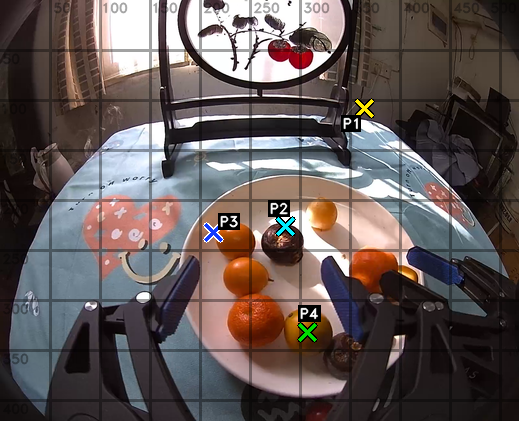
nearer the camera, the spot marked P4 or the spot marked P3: The spot marked P4.
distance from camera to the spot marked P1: 92.7 cm.
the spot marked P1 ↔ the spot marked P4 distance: 117.6 cm.
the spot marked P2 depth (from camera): 20.8 cm.
